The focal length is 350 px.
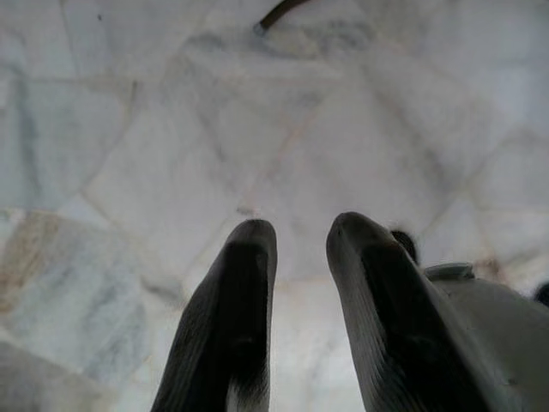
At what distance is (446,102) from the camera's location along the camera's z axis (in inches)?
26.32

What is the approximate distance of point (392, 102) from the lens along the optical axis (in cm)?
68.6

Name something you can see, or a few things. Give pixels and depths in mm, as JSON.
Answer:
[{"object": "pale marble floor", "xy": [155, 138], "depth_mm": 804}]

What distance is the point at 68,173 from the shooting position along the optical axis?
0.853 meters

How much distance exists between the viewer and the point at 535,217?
2.046 feet

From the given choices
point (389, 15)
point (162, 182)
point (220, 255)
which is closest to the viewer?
point (220, 255)

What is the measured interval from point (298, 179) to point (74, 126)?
568 millimetres

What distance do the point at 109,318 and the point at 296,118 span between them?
0.604 m

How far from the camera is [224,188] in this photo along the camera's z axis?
0.749m

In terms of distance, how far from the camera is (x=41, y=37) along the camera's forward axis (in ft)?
2.896

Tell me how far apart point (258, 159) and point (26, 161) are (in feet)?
1.966

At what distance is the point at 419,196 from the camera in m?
0.666

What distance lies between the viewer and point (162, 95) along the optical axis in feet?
2.661

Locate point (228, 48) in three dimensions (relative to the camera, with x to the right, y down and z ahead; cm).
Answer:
(-10.6, -34.3, 77.5)

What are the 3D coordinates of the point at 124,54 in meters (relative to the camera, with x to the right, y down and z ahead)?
(-0.361, -0.360, 0.843)

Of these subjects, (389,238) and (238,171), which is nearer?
(389,238)

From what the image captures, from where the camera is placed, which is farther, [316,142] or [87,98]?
[87,98]

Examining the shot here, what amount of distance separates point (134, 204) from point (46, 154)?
0.277 m
